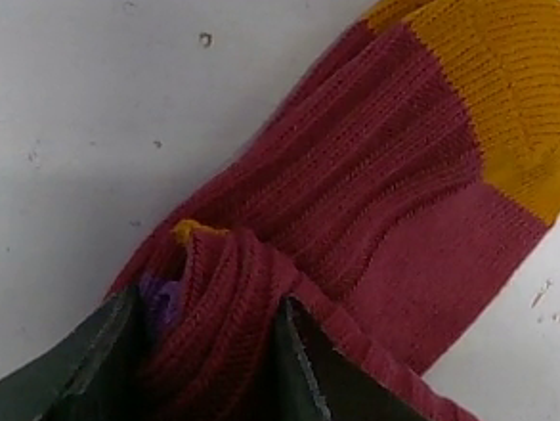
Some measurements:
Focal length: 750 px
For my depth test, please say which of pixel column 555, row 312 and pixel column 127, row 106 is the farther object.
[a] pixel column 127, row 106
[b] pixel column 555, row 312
[b]
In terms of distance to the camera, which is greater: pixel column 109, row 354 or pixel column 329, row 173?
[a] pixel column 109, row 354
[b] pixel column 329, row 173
[b]
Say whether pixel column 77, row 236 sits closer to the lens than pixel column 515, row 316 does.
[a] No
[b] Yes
[b]
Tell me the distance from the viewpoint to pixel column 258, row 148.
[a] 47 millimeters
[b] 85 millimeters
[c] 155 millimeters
[c]
